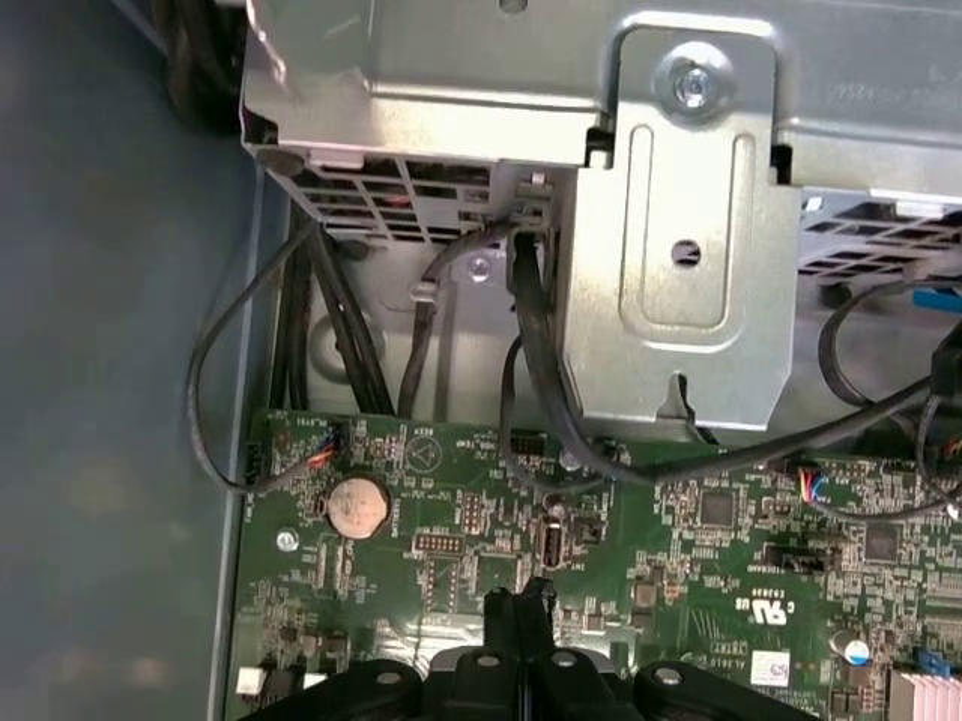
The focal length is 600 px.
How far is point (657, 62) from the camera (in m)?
0.13
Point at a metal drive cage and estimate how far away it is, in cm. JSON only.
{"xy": [675, 226], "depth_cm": 12.6}
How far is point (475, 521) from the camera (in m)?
0.21
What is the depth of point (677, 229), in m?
0.13
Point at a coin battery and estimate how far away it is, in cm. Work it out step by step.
Location: (358, 503)
Opposite edges: (335, 486), (378, 529)
Size in the image = sqrt((378 - 335)**2 + (529 - 486)**2) = 61 px
Physical size ~ 2.0 cm
Depth = focal length * physical size / size in the image = 600 * 2.0 / 61 = 19.7 cm
